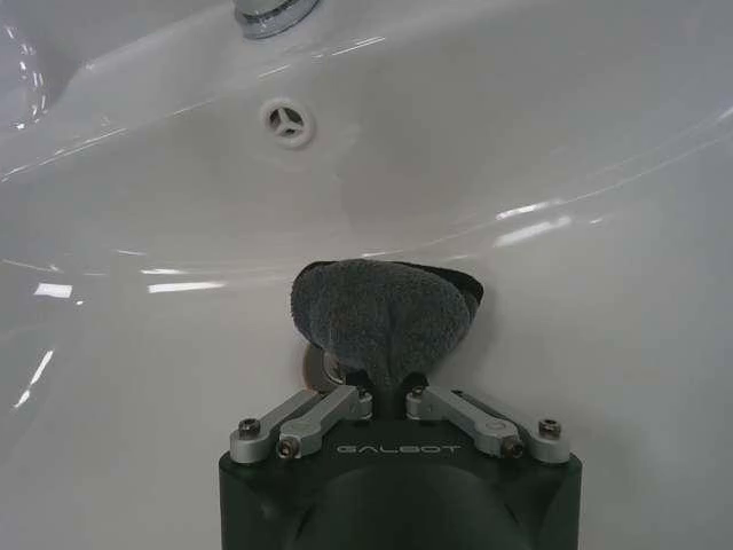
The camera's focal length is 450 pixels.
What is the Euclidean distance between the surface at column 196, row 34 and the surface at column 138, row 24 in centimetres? 5.1cm
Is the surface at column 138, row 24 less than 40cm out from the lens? yep
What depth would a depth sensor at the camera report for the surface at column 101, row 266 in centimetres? 30.4cm
